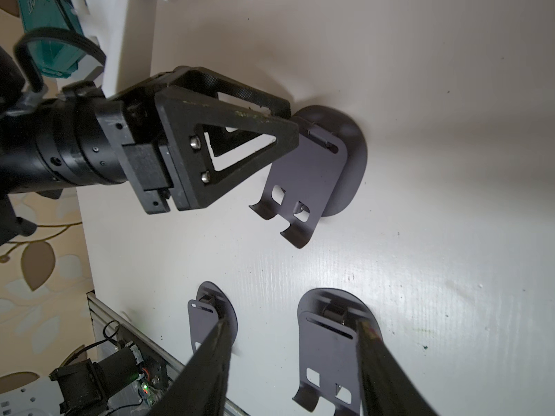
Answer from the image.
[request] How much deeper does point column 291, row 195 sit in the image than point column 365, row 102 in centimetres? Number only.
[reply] 3.7
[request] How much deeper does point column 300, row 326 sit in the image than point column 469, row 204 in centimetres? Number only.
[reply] 7.5
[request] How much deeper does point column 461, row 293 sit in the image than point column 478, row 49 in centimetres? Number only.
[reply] 2.5
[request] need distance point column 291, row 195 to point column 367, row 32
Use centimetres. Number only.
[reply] 12.3
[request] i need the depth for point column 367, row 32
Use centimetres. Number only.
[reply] 15.6
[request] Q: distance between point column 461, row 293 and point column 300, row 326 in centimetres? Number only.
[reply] 12.9
